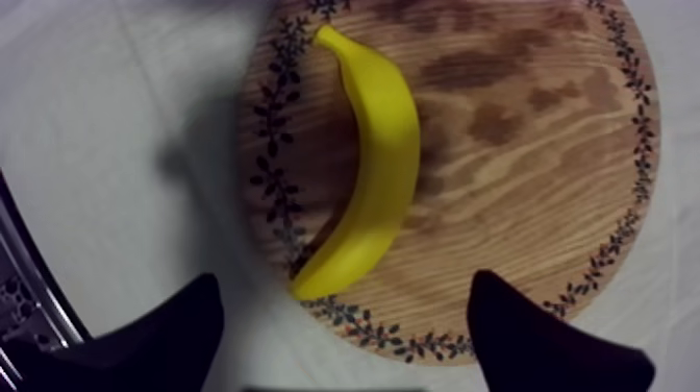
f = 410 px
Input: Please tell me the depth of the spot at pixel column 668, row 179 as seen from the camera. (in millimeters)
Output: 275 mm.
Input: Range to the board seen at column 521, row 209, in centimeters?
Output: 25.3 cm.
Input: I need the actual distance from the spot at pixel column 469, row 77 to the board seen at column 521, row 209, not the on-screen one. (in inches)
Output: 3.6 in.
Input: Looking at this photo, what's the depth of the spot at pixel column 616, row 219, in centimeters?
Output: 26.2 cm.
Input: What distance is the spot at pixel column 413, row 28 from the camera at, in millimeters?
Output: 216 mm.
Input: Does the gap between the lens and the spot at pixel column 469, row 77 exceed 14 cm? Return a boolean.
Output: True
